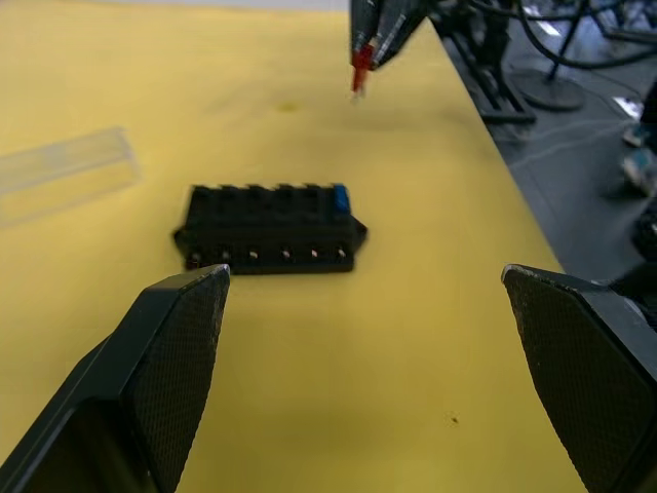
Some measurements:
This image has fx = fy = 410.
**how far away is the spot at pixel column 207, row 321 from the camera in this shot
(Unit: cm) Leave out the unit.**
8.6

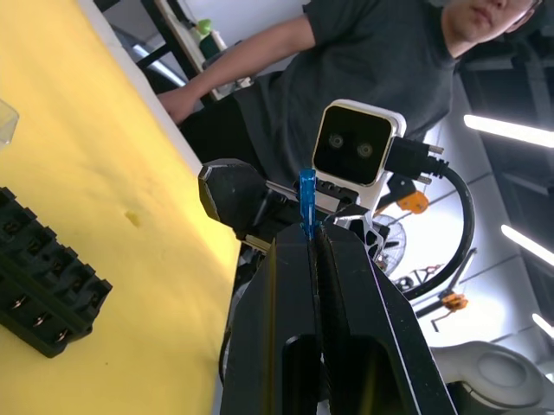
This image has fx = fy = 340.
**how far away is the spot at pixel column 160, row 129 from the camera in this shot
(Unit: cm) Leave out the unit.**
58.5

